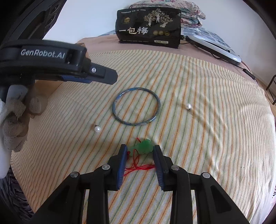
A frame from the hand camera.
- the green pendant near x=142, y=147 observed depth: 12.0 centimeters
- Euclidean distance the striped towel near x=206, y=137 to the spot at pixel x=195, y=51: 31.6 centimeters
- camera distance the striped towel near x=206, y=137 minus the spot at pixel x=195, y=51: -15.0 centimeters
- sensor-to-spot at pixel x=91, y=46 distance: 37.1 centimeters
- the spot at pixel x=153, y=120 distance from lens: 14.1 centimeters
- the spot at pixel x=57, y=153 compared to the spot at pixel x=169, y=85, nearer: the spot at pixel x=57, y=153
